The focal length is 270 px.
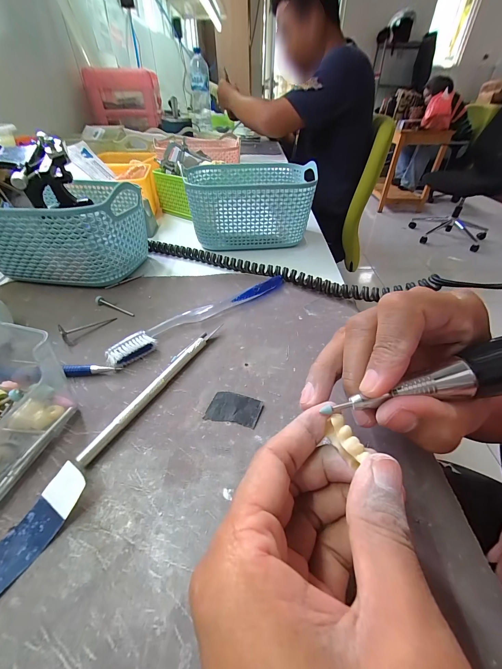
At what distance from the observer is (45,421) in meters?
0.17

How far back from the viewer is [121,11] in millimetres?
934

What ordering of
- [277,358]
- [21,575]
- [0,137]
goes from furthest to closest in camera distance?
1. [0,137]
2. [277,358]
3. [21,575]

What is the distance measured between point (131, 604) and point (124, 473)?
0.184ft

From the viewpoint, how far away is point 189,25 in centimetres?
188.2

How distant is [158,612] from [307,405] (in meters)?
0.10

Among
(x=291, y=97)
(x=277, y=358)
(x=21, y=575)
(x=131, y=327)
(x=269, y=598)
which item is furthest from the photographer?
(x=291, y=97)

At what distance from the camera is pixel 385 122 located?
920 mm

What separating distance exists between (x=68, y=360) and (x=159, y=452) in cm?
11.7

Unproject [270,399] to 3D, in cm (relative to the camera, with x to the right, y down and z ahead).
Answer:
(1.4, 4.5, 19.0)

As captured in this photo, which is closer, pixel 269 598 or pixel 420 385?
pixel 269 598

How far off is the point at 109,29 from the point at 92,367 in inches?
49.79

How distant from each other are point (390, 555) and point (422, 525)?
0.08 meters

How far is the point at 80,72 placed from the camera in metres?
0.70

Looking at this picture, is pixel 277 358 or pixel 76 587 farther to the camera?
pixel 277 358

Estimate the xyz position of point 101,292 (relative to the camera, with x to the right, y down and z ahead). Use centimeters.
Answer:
(-15.9, -4.5, 29.0)

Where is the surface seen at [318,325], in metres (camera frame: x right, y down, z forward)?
(0.063, -0.009, 0.252)

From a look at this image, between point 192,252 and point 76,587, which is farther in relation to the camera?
point 192,252

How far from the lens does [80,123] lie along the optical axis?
2.616 feet

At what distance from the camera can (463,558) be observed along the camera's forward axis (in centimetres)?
12.4

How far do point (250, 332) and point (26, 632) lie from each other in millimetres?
202

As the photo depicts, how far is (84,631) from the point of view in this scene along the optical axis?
4.22 inches

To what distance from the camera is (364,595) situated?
2.94 inches
